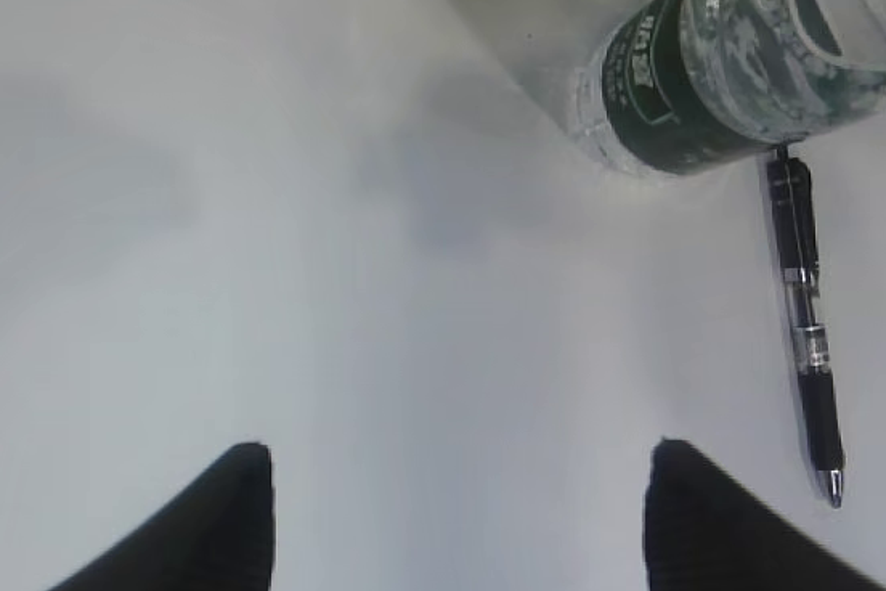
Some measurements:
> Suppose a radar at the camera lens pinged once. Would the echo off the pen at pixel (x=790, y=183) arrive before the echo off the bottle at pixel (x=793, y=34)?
no
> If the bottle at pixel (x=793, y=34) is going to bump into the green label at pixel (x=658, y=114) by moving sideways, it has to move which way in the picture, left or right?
left
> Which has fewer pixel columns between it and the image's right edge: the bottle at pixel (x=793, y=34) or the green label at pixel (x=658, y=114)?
the bottle
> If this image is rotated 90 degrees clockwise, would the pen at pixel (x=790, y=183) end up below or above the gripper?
below
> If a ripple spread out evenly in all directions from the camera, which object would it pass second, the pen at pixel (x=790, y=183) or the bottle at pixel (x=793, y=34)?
the pen
